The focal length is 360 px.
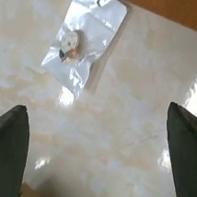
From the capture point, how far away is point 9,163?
119mm

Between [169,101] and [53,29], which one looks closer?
[169,101]

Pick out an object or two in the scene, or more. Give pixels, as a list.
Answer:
- small clear packet (83, 46)

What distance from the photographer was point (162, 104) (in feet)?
0.831

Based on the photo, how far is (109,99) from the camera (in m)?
0.273

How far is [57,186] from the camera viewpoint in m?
0.322

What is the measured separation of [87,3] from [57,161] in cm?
13.7

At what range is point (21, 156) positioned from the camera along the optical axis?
13.7cm

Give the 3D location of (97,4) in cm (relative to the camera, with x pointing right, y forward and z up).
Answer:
(0.0, 25.6, 6.8)

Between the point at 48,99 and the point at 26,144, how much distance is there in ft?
0.515

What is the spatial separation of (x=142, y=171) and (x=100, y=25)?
113 millimetres

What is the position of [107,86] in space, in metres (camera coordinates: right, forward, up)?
(0.007, 0.271, 0.010)

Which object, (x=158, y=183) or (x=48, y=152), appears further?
(x=48, y=152)

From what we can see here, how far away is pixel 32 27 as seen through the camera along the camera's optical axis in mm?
291

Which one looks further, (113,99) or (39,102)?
(39,102)

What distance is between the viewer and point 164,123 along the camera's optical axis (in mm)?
256

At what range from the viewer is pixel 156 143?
263 millimetres

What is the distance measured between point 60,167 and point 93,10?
13.7cm
